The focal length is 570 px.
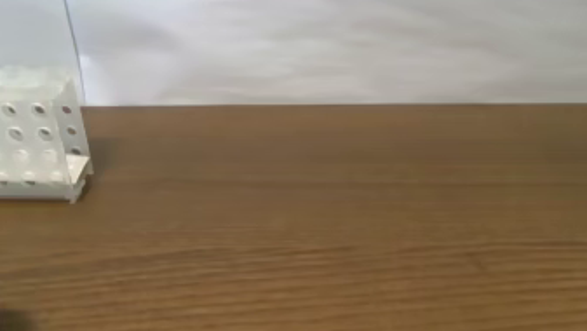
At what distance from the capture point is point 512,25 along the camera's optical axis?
591 mm

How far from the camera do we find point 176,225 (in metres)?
0.433

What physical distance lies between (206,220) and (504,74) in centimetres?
37.4

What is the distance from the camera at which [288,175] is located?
49.8 centimetres

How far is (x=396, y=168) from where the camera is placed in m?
0.506

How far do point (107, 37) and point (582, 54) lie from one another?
1.637 feet

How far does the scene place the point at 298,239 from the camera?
0.415 metres

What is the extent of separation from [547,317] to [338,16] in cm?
36.5

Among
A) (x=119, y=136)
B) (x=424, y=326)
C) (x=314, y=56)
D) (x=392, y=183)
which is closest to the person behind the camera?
(x=424, y=326)

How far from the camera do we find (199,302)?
1.169ft

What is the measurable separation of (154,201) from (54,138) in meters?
0.088

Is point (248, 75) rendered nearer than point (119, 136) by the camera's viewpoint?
No

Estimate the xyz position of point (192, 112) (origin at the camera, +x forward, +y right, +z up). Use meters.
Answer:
(0.613, -0.106, 0.055)

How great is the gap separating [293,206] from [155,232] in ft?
0.353

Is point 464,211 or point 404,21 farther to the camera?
point 404,21

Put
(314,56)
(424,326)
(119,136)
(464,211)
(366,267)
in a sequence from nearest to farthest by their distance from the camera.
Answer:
(424,326), (366,267), (464,211), (119,136), (314,56)

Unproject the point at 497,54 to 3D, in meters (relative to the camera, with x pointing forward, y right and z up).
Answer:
(0.607, 0.217, 0.117)

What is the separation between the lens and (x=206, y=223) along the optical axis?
433mm

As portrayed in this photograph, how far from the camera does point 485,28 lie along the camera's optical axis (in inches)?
23.37

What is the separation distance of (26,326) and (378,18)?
1.407 ft

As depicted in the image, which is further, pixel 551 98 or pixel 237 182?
pixel 551 98

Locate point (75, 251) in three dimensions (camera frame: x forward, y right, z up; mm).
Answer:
(404, -154, -62)

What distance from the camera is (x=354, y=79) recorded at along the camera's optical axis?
2.040 ft
